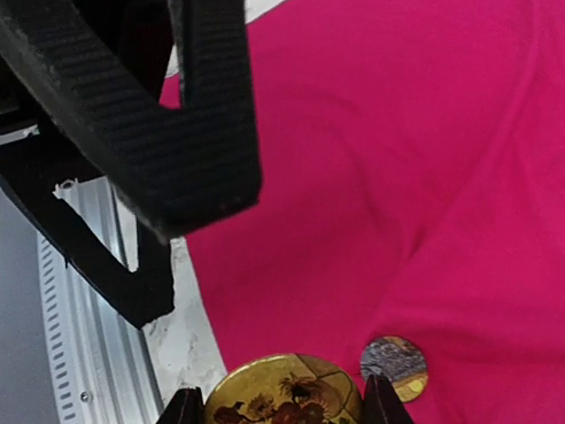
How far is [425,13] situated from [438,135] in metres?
0.139

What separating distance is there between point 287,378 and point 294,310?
0.588 ft

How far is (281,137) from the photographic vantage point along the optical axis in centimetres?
32.9

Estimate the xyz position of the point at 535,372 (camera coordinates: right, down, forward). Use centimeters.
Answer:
(15.5, 9.7, 19.4)

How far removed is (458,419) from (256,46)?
14.75 inches

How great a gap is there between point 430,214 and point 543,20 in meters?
0.222

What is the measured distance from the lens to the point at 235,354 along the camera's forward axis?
0.272 meters

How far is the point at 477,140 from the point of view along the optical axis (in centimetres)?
26.4

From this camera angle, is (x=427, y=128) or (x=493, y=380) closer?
(x=493, y=380)

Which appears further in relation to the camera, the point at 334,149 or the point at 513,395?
the point at 334,149

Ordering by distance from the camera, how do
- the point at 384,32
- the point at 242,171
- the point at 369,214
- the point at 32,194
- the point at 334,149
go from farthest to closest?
the point at 384,32 > the point at 334,149 > the point at 369,214 > the point at 32,194 > the point at 242,171

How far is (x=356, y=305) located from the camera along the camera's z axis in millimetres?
253

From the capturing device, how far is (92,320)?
1.105 ft

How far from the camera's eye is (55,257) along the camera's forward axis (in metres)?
0.388

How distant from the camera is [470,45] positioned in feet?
0.971

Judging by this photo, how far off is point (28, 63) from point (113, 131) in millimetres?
17

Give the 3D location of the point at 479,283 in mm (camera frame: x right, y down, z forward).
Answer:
(124, 45, 227)

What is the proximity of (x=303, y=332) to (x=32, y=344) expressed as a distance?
30.8cm

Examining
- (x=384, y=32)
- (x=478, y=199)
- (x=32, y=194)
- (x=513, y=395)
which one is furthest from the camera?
(x=384, y=32)

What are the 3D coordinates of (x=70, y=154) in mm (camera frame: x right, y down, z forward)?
(-71, -19, 120)

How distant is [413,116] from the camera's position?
290mm

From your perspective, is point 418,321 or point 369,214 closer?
point 418,321

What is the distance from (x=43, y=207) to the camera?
0.354ft
